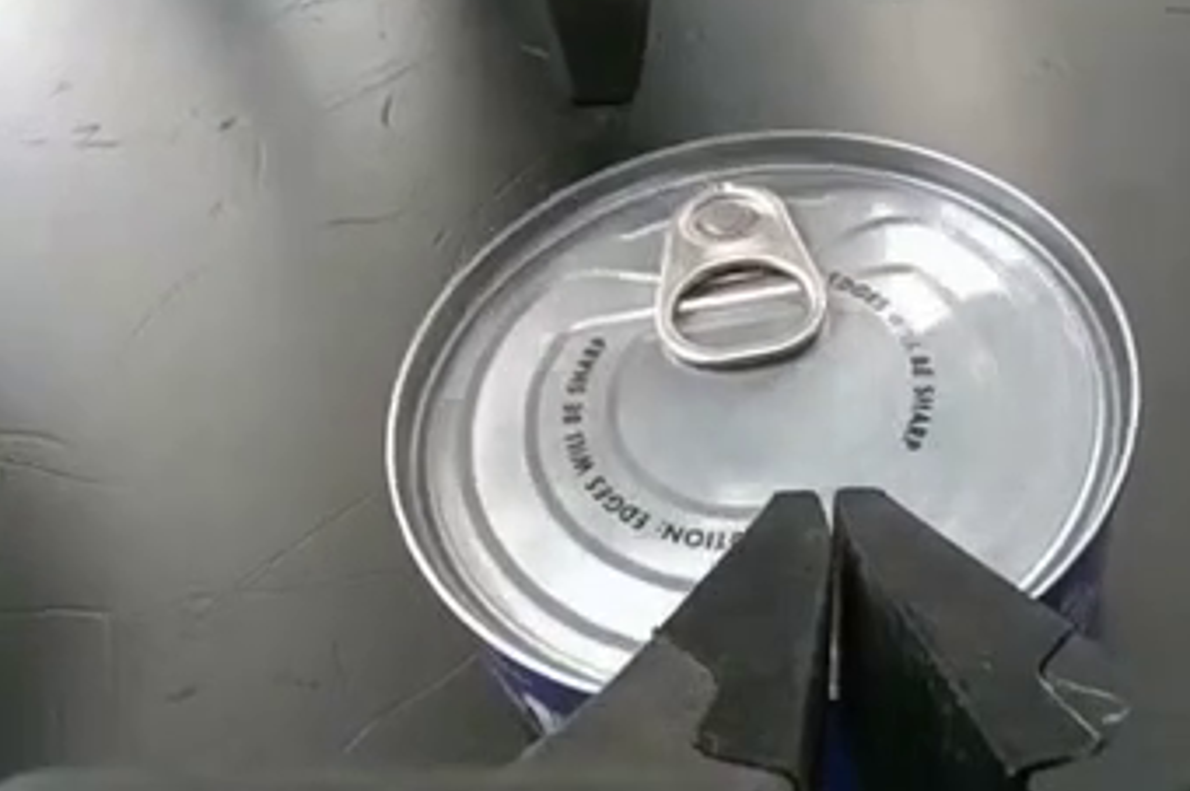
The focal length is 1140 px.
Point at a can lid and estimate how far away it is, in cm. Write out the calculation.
Pixel: (792, 309)
Edge pixels: (391, 469), (1120, 315)
Apparent span = √((1120 − 391)² + (469 − 315)²) = 745 px
Real span ≈ 8.6 cm
Depth = focal length × real span ÷ apparent span = 1140 × 8.6 ÷ 745 = 13.2 cm
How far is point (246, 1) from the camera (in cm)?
30.4
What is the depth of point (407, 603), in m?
0.16
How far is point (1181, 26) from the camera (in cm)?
22.5
